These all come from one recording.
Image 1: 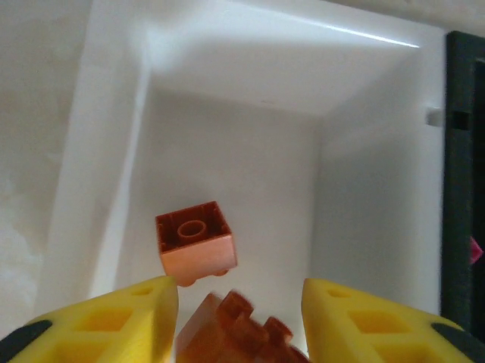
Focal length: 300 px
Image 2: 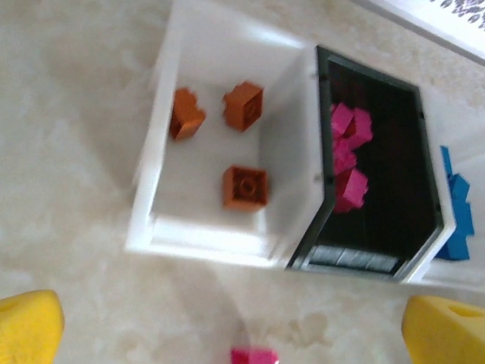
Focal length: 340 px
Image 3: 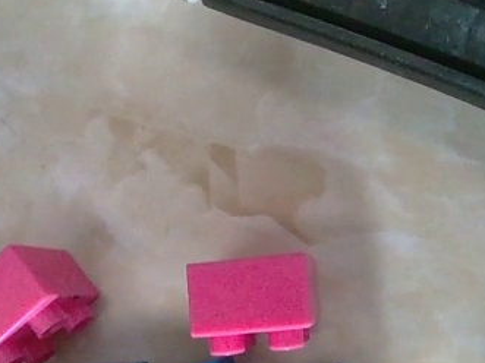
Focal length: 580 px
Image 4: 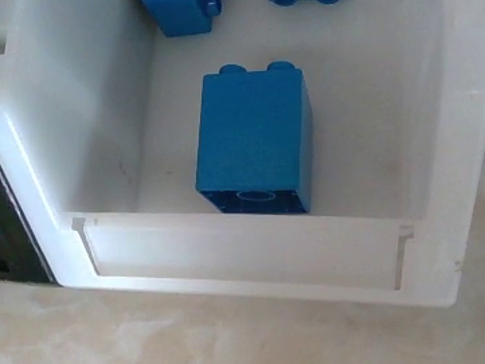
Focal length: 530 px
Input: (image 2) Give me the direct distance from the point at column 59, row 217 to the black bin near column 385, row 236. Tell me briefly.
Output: Close to 27.8 centimetres.
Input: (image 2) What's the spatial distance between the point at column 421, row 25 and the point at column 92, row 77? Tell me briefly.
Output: 50.4 centimetres
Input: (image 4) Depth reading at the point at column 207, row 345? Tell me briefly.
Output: Depth: 18.2 centimetres.
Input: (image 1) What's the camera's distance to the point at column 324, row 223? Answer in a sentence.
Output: I'd estimate 16.8 centimetres.
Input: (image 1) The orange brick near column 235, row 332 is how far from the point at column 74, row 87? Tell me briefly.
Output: About 14.9 centimetres.
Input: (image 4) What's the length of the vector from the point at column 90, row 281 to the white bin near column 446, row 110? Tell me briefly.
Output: Roughly 11.5 centimetres.
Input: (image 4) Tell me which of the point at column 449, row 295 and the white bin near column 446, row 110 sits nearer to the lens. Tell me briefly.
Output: The white bin near column 446, row 110, it seems.
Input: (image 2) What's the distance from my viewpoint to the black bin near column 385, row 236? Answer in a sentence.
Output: It's 32.2 centimetres away.
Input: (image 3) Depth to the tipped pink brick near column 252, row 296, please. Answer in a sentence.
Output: The camera is 14.9 centimetres from the tipped pink brick near column 252, row 296.
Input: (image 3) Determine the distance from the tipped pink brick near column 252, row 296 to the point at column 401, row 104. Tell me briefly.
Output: roughly 8.0 centimetres
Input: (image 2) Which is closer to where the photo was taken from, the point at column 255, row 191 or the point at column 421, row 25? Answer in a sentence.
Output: The point at column 255, row 191 sits closer.
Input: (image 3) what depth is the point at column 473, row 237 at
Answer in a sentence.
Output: It's roughly 16.9 centimetres from the lens.
